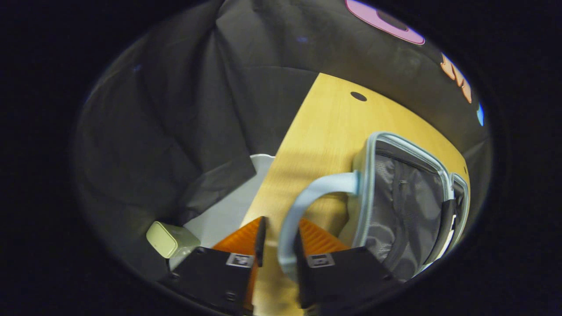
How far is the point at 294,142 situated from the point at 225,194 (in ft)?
2.46

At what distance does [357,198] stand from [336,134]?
0.15m

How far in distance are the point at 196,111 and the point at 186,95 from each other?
9.6cm

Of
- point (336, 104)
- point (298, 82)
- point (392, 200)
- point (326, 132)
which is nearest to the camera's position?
point (392, 200)

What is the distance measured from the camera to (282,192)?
0.17 meters

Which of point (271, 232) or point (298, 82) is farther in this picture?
point (298, 82)

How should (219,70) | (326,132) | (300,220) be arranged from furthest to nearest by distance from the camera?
(219,70), (326,132), (300,220)

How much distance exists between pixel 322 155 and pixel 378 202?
0.378 ft

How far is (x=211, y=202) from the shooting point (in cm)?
76.1

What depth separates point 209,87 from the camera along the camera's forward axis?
0.40 meters

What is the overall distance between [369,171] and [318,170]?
84mm

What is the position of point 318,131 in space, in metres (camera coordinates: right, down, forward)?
(0.067, -0.059, 0.238)

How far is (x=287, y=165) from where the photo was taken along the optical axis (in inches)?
7.77

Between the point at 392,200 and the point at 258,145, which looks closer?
the point at 392,200

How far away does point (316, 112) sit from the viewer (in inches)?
10.63

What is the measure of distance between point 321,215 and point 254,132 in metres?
0.67

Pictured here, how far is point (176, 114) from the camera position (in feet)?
1.15

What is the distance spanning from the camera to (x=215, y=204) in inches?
31.03

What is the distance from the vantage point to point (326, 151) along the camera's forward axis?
8.44 inches

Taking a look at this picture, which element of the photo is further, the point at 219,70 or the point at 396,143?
the point at 219,70

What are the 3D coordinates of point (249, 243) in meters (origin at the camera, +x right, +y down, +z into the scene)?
(-0.023, 0.069, 0.086)

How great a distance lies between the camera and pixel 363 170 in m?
0.13

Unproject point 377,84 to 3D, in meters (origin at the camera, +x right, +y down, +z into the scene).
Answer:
(0.354, -0.317, 0.345)
